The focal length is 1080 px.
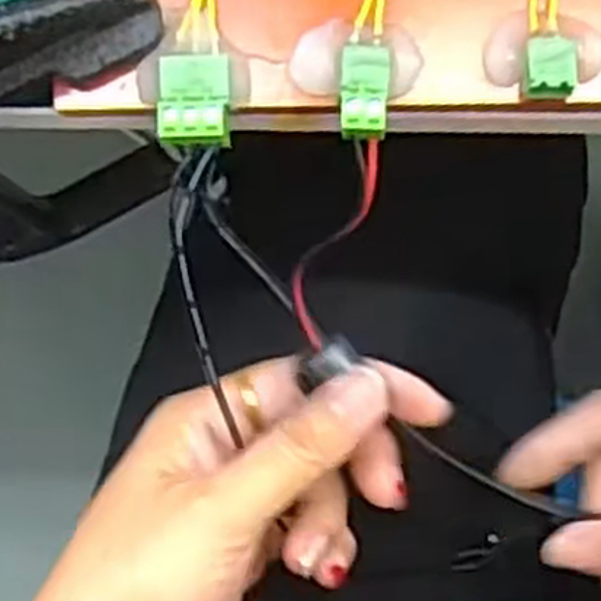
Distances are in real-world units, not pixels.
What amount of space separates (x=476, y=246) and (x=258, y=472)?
0.175 m

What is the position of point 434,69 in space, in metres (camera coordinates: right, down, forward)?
(0.034, -0.058, 0.274)

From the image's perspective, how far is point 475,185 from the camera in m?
0.447

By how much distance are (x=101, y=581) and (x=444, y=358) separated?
0.627 feet

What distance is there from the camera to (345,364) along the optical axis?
0.335 m

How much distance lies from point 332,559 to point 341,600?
0.085 meters

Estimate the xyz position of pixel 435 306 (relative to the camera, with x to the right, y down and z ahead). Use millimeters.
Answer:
(56, 3, 448)

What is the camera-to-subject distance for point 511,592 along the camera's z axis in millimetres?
416

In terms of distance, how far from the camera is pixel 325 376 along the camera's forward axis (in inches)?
13.20

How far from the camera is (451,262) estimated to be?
1.467ft

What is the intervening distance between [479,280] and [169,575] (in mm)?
203

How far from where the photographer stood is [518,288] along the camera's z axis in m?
0.457

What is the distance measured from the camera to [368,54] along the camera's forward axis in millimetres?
266

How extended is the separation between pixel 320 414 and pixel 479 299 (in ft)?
0.480

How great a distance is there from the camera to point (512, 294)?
0.454m

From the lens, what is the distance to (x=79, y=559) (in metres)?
0.306

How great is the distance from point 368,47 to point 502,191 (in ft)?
0.638

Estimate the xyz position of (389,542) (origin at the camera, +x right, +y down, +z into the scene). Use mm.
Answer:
(35, 96, 427)
